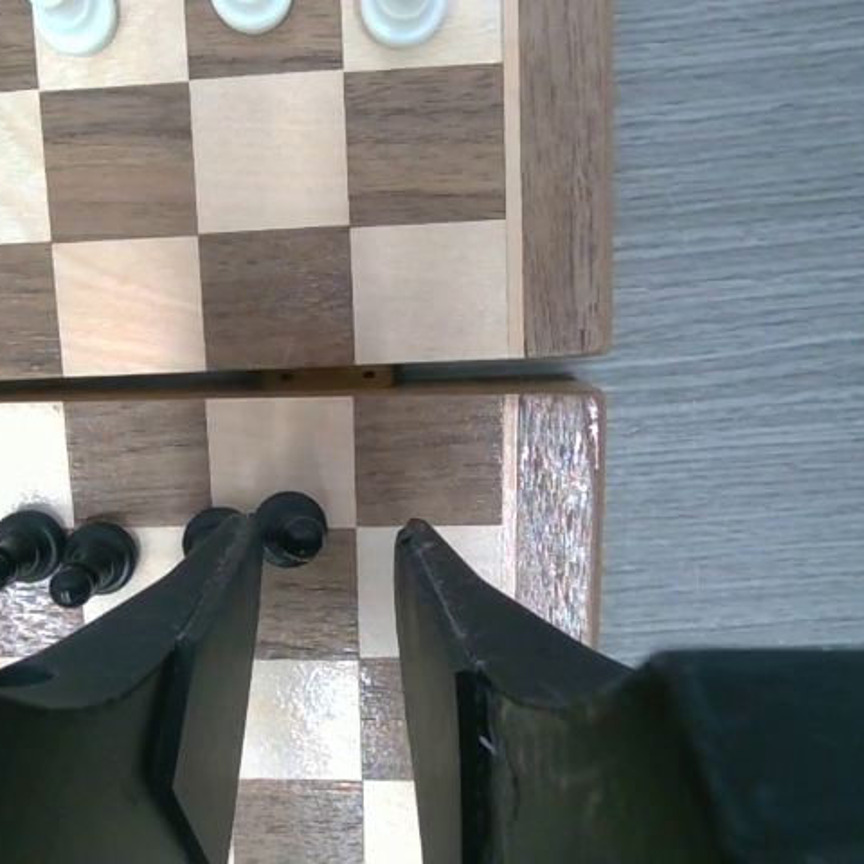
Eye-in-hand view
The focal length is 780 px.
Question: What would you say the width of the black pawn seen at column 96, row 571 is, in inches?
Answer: 0.5 in

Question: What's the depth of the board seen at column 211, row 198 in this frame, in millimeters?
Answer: 156 mm

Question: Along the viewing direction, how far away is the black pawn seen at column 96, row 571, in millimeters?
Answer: 158 mm

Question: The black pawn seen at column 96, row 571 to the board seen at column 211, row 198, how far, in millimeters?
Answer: 79 mm

